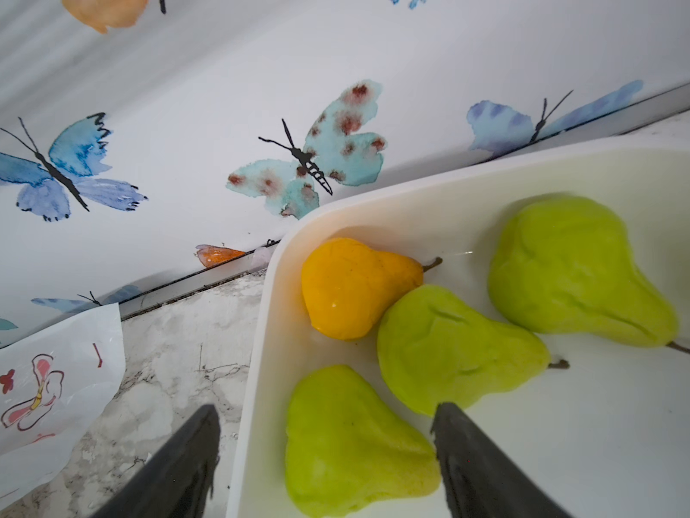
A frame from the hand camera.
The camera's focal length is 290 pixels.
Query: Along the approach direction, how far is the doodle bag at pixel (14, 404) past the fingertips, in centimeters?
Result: roughly 12.8cm
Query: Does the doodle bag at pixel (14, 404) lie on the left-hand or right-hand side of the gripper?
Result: left
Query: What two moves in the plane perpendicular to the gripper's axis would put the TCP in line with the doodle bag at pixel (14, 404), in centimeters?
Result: left 30.0cm / down 15.8cm
